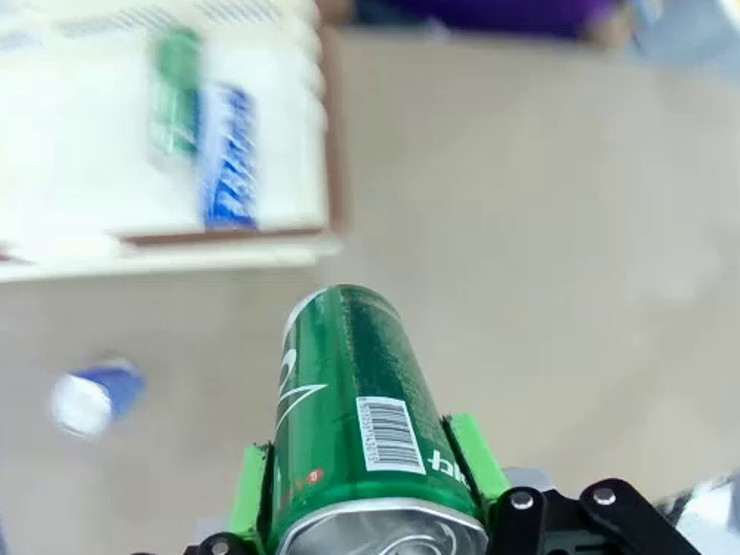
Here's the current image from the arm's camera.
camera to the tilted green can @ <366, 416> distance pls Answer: 0.120 m
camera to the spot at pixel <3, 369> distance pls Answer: 0.471 m
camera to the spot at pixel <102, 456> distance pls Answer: 0.493 m
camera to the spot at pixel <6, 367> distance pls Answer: 0.472 m
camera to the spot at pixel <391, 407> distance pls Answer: 0.125 m
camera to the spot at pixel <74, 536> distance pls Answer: 0.477 m
